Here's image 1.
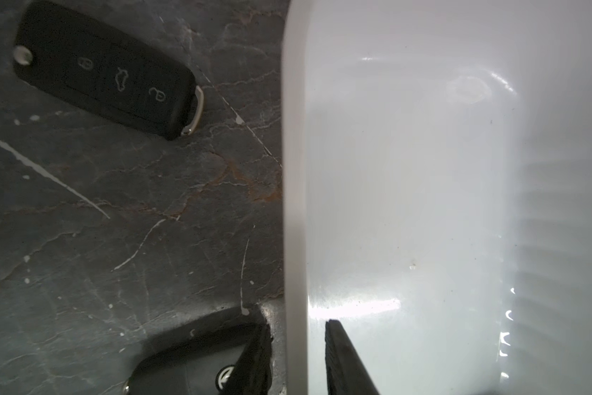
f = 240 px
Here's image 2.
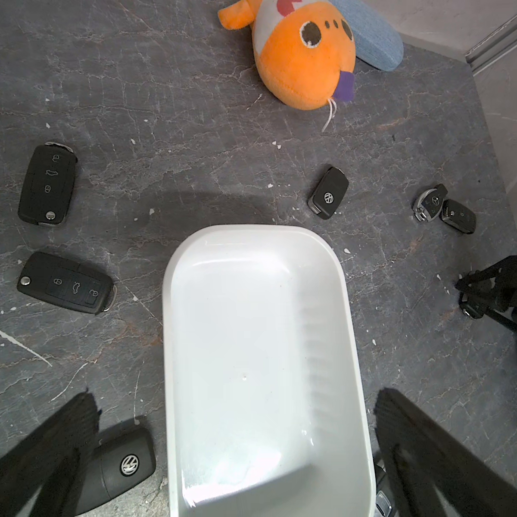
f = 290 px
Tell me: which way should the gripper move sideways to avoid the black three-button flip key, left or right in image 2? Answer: Right.
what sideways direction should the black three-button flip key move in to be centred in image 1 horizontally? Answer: Right.
